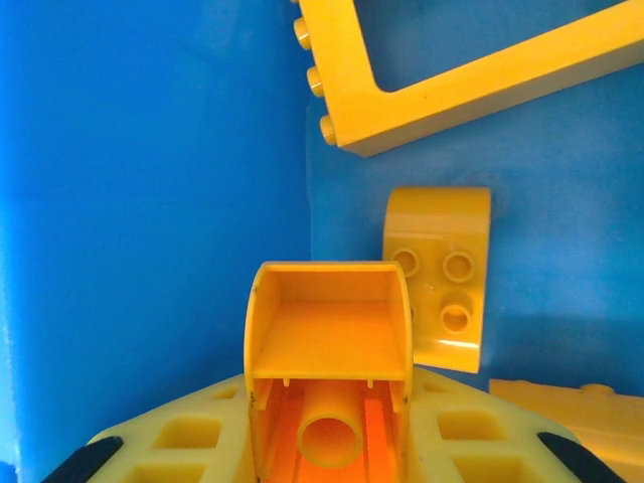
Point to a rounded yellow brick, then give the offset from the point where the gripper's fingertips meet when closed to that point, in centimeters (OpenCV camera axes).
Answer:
(438, 277), offset (3.4, -2.5, 2.5)

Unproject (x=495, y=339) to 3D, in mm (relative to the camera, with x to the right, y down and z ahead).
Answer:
(60, 34, 136)

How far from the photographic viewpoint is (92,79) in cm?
7.0

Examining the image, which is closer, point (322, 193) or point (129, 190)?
point (129, 190)

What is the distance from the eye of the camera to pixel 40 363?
0.062 metres

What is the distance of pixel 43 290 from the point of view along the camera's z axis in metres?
0.063

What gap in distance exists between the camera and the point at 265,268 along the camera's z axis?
0.285ft

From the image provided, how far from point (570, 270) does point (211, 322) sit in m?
0.112

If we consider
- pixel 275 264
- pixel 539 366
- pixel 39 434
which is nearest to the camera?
pixel 39 434

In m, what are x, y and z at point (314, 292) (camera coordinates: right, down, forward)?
(-0.002, 0.013, 0.099)

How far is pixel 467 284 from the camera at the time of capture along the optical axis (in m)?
0.117

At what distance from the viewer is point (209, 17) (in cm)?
9.7

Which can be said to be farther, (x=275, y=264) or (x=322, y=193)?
(x=322, y=193)

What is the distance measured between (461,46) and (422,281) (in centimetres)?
7.9

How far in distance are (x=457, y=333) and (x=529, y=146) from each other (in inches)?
2.56

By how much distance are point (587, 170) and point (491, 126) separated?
3.2cm

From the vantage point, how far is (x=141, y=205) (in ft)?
0.263

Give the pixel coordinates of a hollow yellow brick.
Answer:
(327, 337)

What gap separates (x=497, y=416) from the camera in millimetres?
67
